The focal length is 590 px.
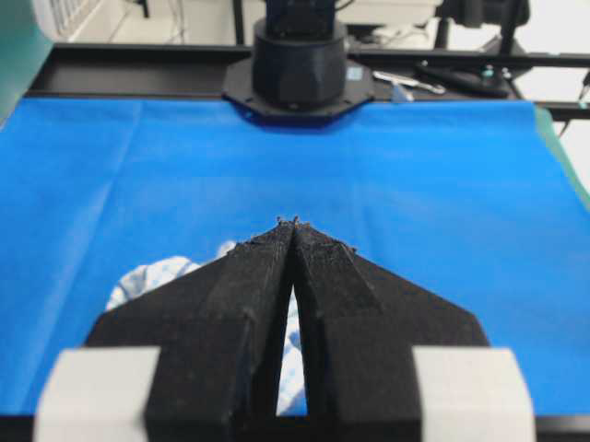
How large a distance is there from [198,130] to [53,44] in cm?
36.7

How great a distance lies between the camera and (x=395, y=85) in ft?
2.820

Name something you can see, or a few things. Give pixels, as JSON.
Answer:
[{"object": "towel", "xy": [151, 275]}]

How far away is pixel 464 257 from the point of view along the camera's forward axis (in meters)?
0.128

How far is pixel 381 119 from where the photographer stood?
0.766 meters

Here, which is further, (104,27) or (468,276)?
(104,27)

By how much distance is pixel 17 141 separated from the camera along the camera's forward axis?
2.342ft

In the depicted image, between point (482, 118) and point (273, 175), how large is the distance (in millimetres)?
302

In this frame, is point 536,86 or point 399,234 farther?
point 536,86

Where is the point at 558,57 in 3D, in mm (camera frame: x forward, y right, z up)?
(922, 432, 252)

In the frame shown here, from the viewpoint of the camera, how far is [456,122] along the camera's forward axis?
0.761 m

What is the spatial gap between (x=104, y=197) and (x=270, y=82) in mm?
268

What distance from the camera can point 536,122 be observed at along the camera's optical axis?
763 millimetres

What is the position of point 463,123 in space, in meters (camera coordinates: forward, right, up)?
(0.759, 0.231, 0.121)

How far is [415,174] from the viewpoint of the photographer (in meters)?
0.665

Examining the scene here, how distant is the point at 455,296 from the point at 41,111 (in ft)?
2.471

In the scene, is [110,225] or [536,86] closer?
[110,225]

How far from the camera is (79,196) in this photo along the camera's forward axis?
625 mm
